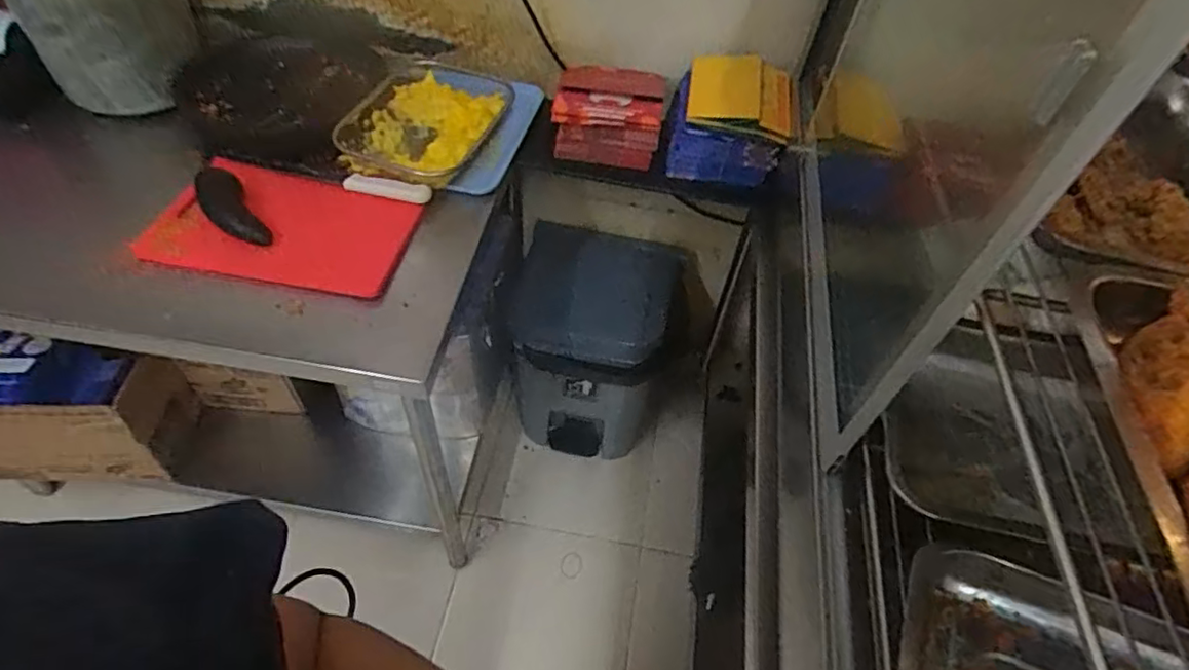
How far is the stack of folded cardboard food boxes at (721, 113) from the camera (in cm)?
107.0
